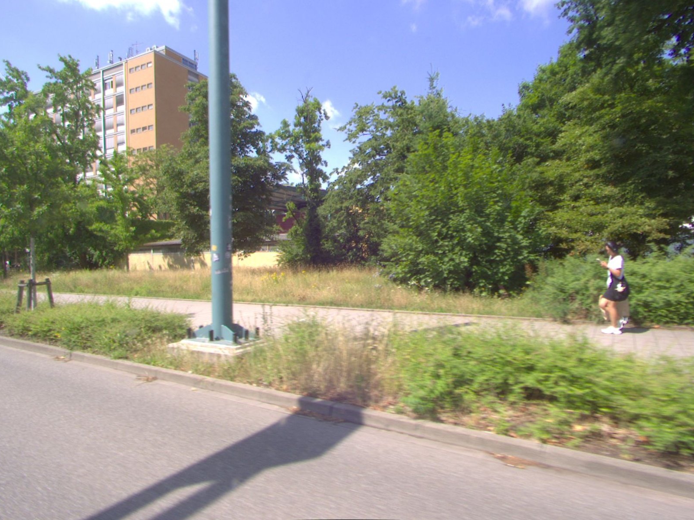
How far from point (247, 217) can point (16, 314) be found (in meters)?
13.1

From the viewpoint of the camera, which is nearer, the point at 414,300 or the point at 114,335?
the point at 114,335

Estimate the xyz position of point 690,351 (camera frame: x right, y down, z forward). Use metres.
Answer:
(5.16, 1.32, 6.39)

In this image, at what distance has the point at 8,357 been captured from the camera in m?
7.40

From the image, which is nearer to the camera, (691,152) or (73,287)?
(691,152)

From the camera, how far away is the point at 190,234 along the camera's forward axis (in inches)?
858

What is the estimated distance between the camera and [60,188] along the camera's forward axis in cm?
1031

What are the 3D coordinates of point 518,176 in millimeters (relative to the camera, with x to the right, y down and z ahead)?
(8091, -3782, 20113)

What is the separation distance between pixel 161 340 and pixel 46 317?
144 inches

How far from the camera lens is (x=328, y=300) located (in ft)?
42.3

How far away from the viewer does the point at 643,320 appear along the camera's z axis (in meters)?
8.29

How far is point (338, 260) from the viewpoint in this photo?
91.3ft

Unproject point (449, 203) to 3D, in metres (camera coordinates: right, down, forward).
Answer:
(3.36, -1.80, 14.01)

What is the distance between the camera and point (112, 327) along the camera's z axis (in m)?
7.62

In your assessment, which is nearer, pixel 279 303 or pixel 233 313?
pixel 233 313

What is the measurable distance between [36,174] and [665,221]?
18.9 metres

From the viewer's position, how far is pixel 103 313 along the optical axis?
811 centimetres

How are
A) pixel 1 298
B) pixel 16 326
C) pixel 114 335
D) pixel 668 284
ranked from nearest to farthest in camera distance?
pixel 114 335 < pixel 668 284 < pixel 16 326 < pixel 1 298

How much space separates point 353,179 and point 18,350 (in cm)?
1692

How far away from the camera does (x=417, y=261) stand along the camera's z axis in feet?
48.0

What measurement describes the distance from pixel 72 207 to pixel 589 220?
17.2 metres

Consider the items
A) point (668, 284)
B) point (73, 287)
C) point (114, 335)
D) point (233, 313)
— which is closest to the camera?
point (233, 313)

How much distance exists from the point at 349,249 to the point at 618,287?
21346 millimetres
